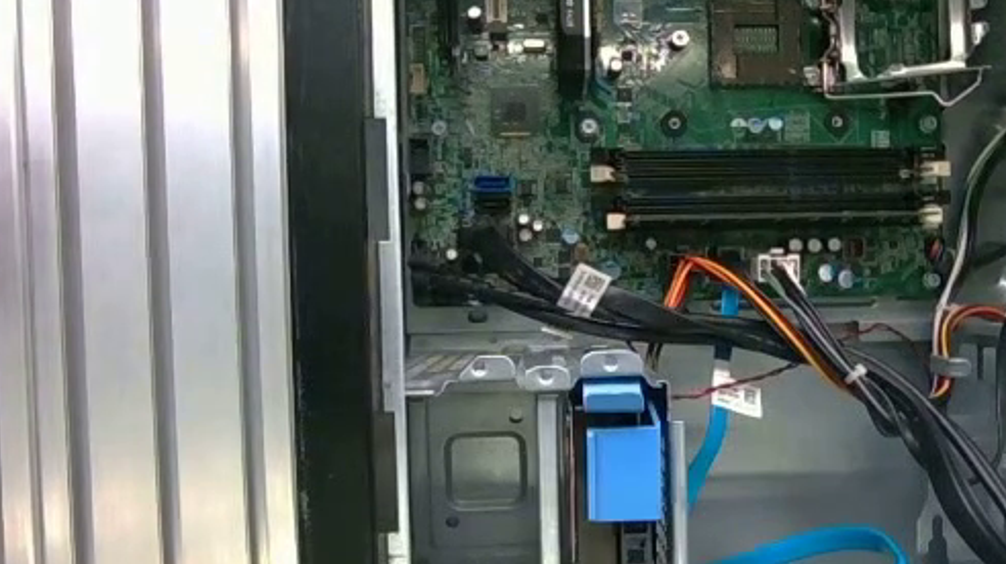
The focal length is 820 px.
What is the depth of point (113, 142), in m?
0.37
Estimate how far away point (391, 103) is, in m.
0.21
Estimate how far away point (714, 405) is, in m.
0.32
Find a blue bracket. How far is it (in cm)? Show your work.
Location: (624, 434)
Edge pixels: (621, 378), (627, 521)
Apparent size = √((627 - 621)² + (521 - 378)²) = 143 px
Physical size ≈ 4.0 cm
Depth = focal length · physical size / apparent size = 820 · 4.0 / 143 = 22.9 cm
